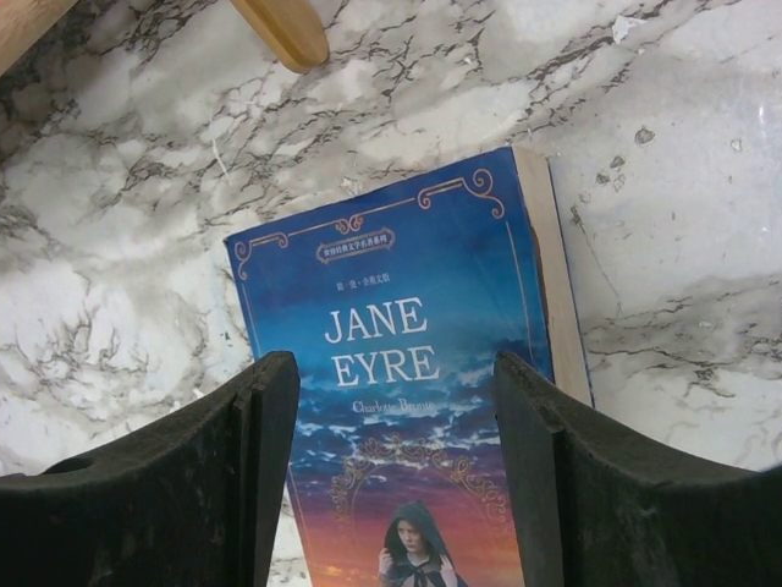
(1) aim check on the blue book, tolerance 0.04 m
(A) Yes (B) No
Solution: A
